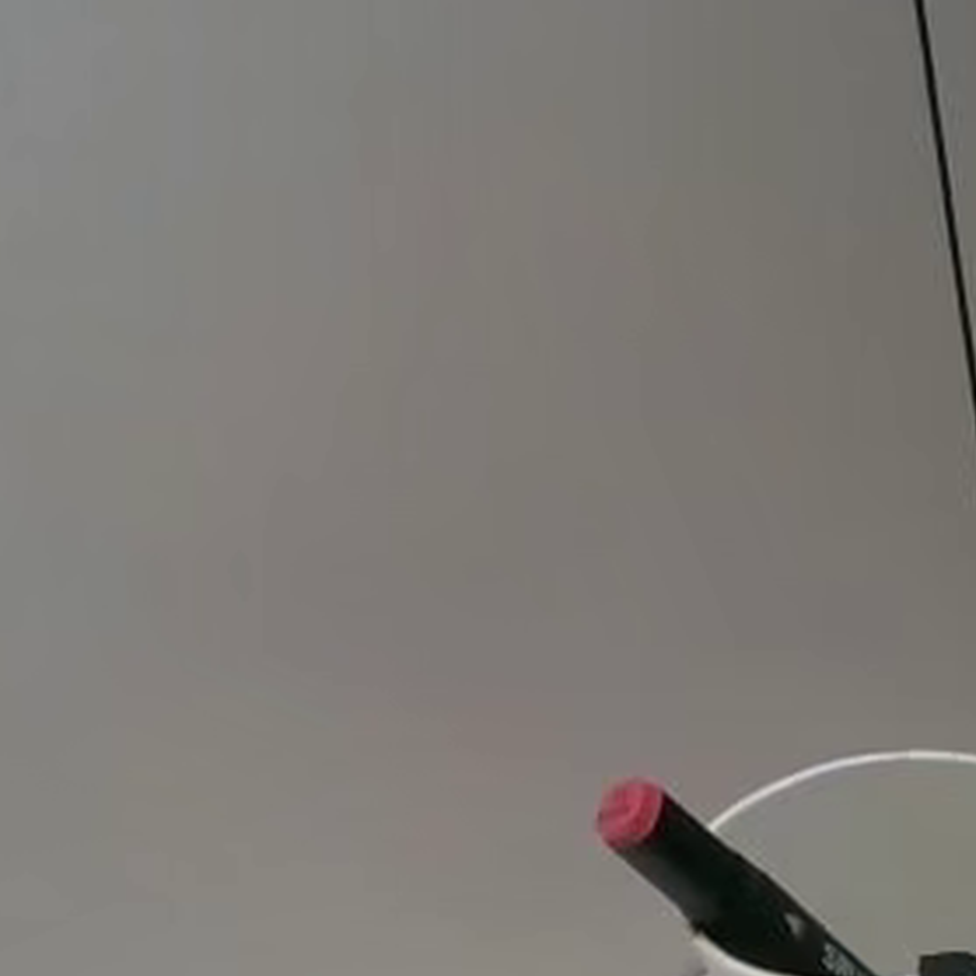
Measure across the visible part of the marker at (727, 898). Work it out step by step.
Real size ~ 1.8 cm
Edge pixels: (699, 933), (755, 866)
Apparent size = sqrt((755 - 699)**2 + (933 - 866)**2) = 87 px
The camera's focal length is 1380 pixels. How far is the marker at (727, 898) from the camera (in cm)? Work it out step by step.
Distance from the camera = focal length * real size / apparent size = 1380 * 1.8 / 87 = 28.6 cm
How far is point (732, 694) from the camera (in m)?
0.446
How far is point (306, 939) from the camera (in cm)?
37.0
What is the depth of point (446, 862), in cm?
39.2
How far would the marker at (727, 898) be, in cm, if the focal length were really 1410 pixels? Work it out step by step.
Distance from the camera = focal length * real size / apparent size = 1410 * 1.8 / 87 = 29.2 cm
